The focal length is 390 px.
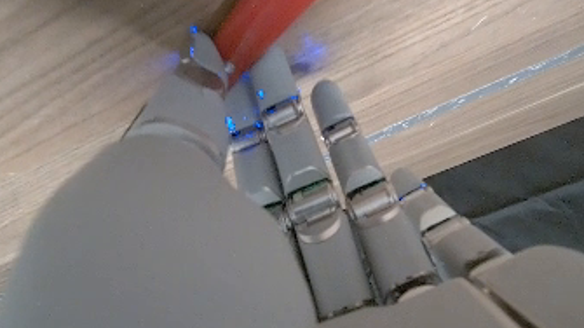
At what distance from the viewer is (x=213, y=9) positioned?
0.418 ft

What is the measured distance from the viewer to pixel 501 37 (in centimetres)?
21.6

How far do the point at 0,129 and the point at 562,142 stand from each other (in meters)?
0.589

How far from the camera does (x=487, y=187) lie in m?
0.517

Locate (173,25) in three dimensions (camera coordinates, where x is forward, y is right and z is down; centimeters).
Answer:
(12.9, -3.7, -4.0)

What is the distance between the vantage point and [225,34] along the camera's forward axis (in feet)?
0.431

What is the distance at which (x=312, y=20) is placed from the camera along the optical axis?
14.9 centimetres

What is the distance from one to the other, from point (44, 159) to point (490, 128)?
0.385m

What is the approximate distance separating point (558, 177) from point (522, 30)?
367mm

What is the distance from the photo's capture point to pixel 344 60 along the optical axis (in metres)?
0.184

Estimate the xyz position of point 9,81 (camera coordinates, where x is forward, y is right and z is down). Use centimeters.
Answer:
(12.8, -8.9, -2.3)

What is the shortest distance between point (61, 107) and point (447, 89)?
22.0cm

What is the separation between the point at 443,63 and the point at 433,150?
0.199m

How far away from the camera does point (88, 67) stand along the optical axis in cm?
13.3

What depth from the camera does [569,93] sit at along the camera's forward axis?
377 millimetres

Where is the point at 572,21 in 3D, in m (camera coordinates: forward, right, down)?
(0.228, 0.159, -0.073)

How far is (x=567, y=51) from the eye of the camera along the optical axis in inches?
10.64

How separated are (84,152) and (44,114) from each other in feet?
0.114
